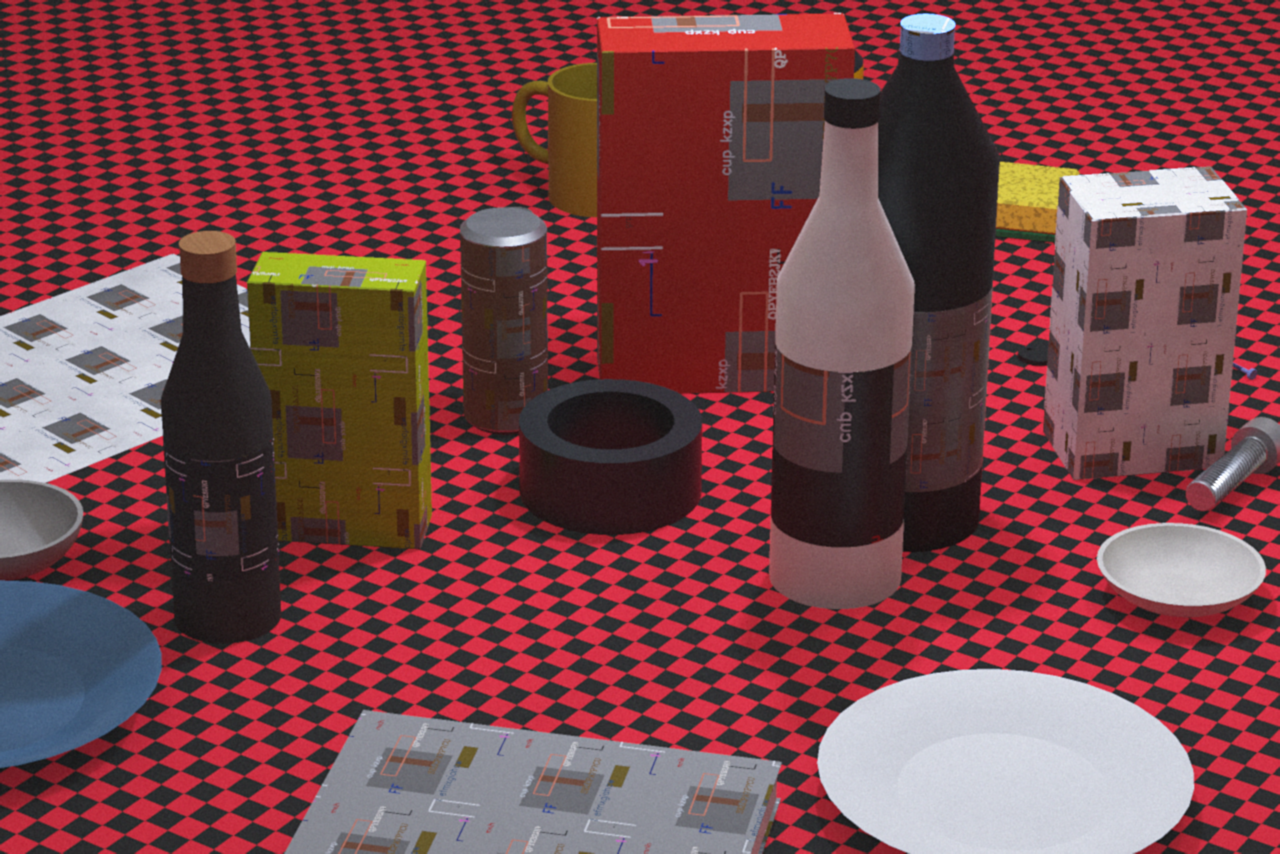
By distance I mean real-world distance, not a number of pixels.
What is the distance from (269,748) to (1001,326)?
2.225 ft

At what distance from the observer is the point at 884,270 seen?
1.908 metres

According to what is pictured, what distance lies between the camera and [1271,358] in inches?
89.72

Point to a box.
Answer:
(346, 395)

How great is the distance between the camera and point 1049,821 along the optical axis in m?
1.791

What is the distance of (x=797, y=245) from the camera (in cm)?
192.3

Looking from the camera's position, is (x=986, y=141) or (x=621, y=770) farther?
(x=986, y=141)

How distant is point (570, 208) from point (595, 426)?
376mm

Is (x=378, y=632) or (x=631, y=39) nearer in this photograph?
(x=378, y=632)

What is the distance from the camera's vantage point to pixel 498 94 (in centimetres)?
267.7

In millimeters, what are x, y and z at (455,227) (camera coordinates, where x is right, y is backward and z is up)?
(-129, -2456, 140)

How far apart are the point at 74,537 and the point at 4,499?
0.073 m

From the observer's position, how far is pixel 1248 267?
2404mm

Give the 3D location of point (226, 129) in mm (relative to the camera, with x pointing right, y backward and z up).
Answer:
(-308, -2612, 221)

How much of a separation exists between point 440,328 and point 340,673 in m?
0.438

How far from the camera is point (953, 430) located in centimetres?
201.7

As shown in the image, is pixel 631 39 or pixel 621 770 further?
pixel 631 39

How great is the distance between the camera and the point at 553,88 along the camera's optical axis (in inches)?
96.55
